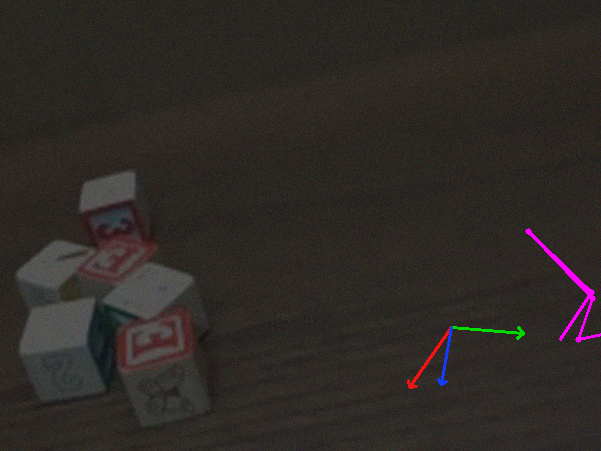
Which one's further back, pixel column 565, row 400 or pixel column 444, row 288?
pixel column 444, row 288
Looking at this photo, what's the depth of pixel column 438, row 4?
approx. 60.1 centimetres
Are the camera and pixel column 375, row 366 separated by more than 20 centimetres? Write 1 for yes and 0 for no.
1
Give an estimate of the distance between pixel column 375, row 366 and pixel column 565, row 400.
approx. 7.0 centimetres
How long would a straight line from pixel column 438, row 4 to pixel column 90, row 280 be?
approx. 30.6 centimetres
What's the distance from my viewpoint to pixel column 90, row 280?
approx. 41.7 centimetres
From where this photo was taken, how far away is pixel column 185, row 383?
approx. 36.5 centimetres
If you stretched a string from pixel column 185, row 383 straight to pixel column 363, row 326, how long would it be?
approx. 8.1 centimetres
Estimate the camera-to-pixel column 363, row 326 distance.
approx. 40.1 centimetres
